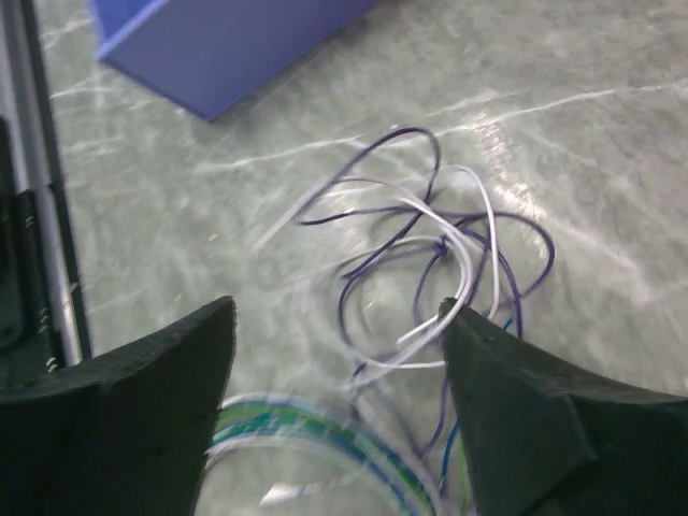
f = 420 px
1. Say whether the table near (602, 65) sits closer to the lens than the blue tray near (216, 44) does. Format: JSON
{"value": true}
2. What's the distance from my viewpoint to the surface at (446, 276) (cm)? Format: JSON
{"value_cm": 20.0}
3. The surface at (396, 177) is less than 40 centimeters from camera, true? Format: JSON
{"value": true}
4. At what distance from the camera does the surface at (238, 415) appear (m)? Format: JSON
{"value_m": 0.229}
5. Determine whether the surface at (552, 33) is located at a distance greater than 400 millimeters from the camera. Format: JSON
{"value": false}
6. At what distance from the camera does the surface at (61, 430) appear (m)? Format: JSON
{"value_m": 0.061}
